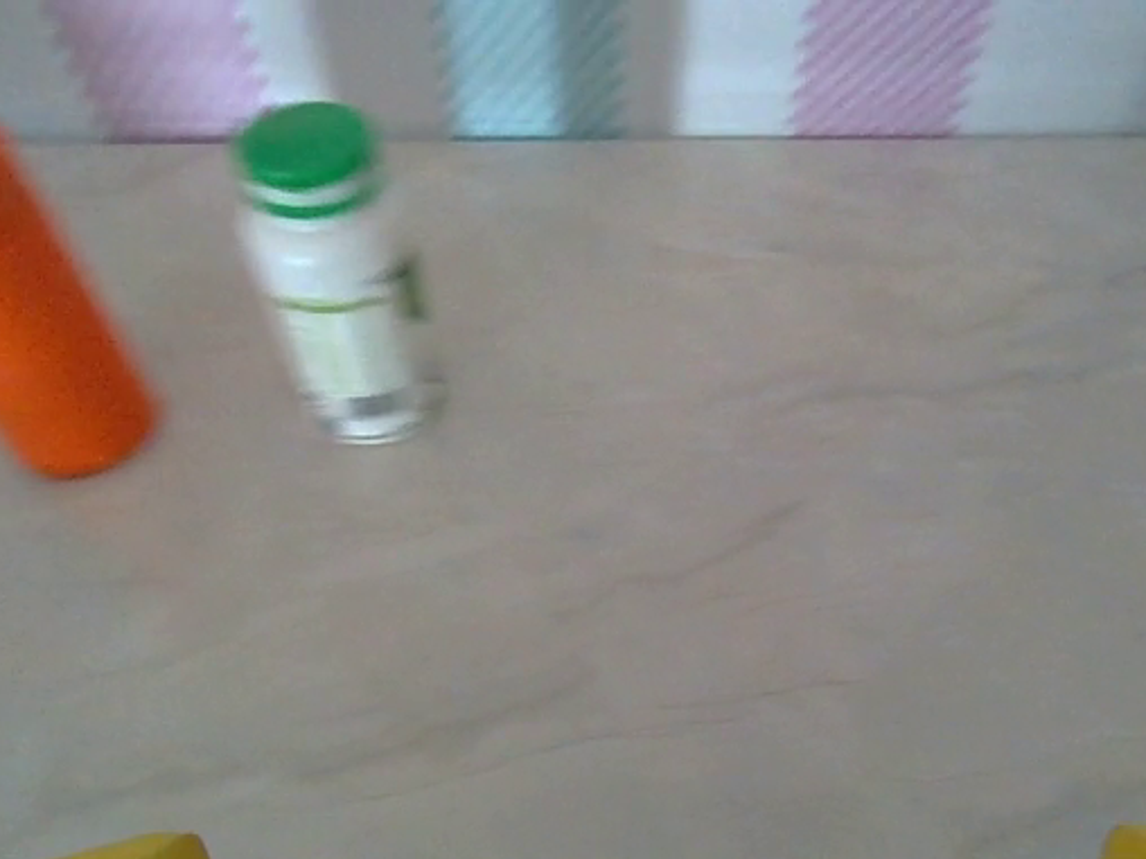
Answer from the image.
Q1. Moving the white green-capped bottle at (335,282) which way, left or right, would make it less off-centre in the picture?
1) left
2) right
A1. 2

Q2. Facing the same way as the lens, would the orange bottle at (28,303) be off to your right or left?
1) left
2) right
A2. 1

Q3. Nudge the white green-capped bottle at (335,282) a little rightward in the picture: are the orange bottle at (28,303) and the white green-capped bottle at (335,282) then further apart or closer together?
1) further apart
2) closer together
A3. 1

